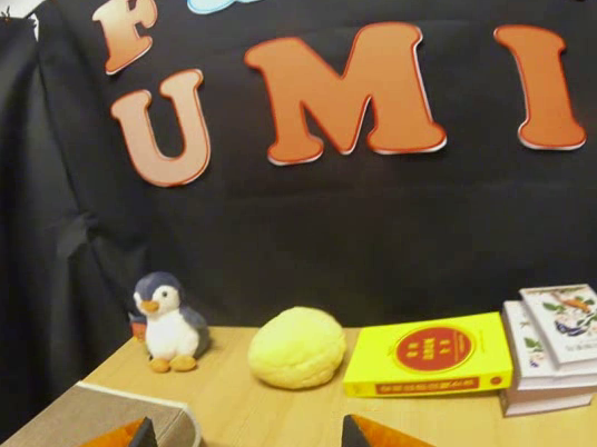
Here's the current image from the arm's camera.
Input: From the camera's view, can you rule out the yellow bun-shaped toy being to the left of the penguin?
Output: Yes
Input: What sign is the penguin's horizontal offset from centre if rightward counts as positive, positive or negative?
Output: Negative
